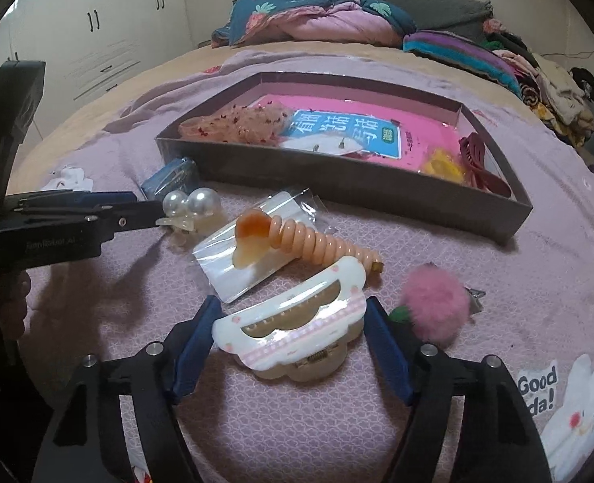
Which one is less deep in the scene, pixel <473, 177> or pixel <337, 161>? Pixel <337, 161>
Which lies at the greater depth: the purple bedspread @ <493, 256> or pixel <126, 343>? The purple bedspread @ <493, 256>
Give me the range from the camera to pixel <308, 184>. 161 mm
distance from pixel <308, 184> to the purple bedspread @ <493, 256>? 143 mm
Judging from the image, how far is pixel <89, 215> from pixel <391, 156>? 229 mm
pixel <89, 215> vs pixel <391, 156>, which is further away Pixel <391, 156>
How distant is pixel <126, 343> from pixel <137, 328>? 12 mm
